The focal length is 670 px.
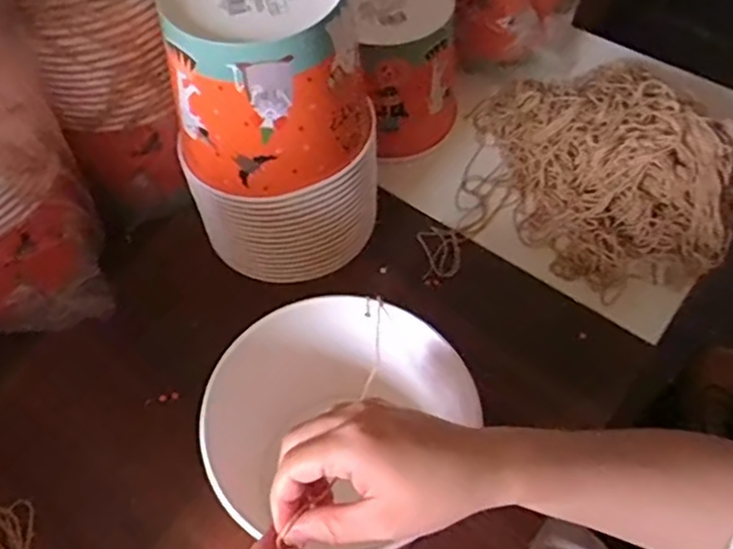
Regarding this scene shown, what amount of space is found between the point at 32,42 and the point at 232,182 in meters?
0.171

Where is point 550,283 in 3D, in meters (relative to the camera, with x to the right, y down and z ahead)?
(0.169, 0.008, 0.624)

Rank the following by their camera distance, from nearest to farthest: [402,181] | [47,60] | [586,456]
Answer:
[586,456] < [47,60] < [402,181]

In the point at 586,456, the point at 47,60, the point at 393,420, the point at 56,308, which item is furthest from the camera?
the point at 56,308

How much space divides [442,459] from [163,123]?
0.385 m

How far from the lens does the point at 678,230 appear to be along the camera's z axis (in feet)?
2.035

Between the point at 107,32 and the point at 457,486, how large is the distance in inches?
15.24

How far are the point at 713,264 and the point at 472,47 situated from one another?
330mm

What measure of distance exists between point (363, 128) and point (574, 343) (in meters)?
0.268

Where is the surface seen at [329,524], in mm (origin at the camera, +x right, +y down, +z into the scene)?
(-19, 123, 330)

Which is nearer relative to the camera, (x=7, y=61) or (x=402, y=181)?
(x=7, y=61)

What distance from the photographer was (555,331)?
60.8 cm

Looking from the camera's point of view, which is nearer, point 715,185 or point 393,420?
point 393,420

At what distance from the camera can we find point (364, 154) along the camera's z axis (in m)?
0.551

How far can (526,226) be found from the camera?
65.3 cm

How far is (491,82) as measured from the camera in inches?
29.93

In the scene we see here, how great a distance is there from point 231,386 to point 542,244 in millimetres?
356

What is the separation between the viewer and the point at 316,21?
1.414ft

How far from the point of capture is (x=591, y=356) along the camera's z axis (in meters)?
0.600

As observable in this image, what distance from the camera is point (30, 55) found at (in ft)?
1.482

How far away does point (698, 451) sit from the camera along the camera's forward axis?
39.9cm

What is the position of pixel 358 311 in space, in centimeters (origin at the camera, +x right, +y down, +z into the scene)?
(-0.6, 2.5, 45.2)
